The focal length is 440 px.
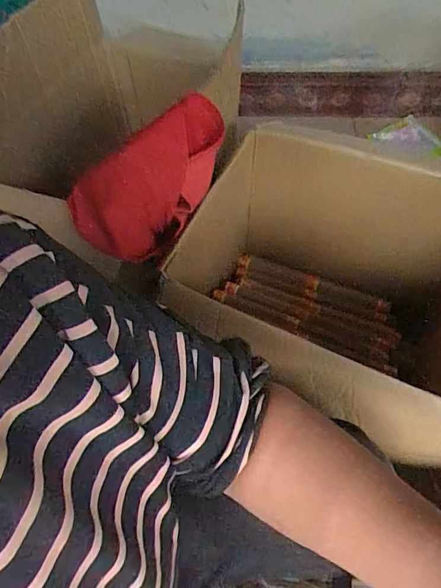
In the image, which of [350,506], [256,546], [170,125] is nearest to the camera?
[350,506]

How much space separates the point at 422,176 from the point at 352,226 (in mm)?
158

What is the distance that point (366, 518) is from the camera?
25.2 cm

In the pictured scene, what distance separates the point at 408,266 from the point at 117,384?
0.696m

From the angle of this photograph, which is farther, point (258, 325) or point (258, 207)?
point (258, 207)

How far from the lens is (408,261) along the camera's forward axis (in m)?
0.780

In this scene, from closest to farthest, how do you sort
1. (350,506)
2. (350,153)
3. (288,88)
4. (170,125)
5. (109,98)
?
1. (350,506)
2. (170,125)
3. (350,153)
4. (109,98)
5. (288,88)

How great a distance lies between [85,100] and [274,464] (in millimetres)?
926

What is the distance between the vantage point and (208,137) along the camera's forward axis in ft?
1.870

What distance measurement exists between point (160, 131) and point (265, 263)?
0.426 metres

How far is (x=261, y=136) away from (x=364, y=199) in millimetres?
202

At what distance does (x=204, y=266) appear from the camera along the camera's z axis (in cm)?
95.8

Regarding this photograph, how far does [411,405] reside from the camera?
484 millimetres

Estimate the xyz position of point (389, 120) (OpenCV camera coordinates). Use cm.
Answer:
(50.0, -51.4, 129.2)

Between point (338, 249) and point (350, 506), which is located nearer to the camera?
point (350, 506)

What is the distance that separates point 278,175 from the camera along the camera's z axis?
752 millimetres

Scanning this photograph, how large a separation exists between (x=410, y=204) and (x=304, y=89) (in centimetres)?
70.8

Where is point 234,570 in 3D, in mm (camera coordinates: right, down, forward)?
(13, 260, 411)

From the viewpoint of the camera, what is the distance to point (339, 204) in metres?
0.760

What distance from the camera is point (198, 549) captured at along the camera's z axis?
404 millimetres

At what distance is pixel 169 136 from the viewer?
1.793ft

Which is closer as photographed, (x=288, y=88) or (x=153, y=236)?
(x=153, y=236)

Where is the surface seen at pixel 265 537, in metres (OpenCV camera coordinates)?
(0.040, 0.215, 0.386)
